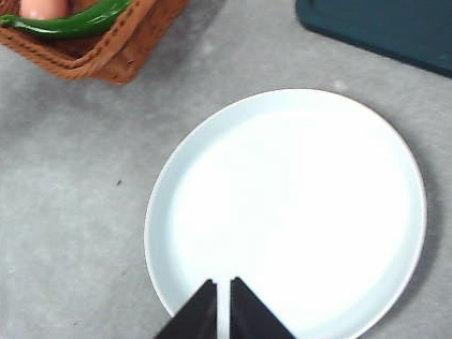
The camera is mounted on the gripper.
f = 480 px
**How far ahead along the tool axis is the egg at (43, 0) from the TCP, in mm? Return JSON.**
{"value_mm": 378}

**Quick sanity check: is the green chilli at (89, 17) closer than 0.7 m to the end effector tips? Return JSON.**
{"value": true}

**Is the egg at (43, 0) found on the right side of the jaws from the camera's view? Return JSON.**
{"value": false}

